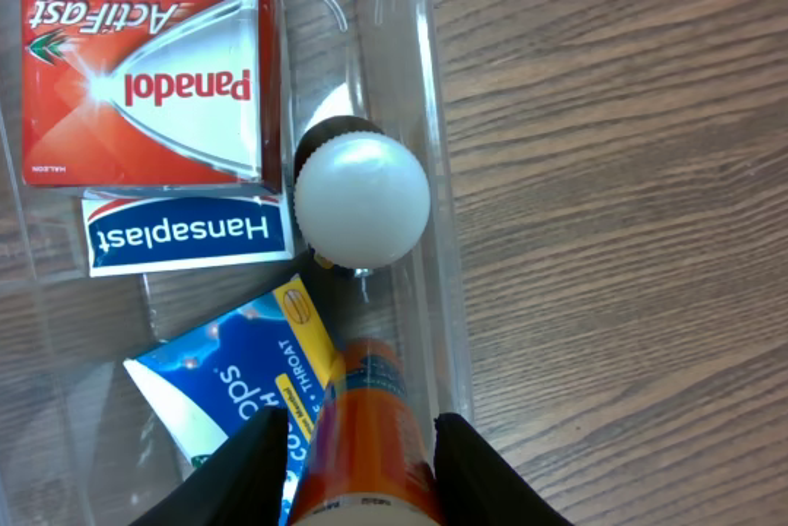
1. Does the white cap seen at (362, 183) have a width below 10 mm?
no
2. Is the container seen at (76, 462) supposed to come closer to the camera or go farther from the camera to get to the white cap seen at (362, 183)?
closer
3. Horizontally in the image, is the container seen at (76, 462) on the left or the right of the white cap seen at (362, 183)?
left
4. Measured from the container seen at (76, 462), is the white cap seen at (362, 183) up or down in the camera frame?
up
